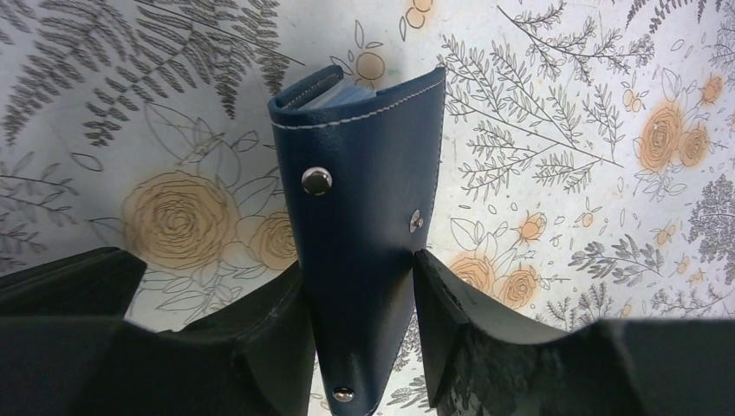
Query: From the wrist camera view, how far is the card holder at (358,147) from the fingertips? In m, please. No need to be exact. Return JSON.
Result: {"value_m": 0.07}
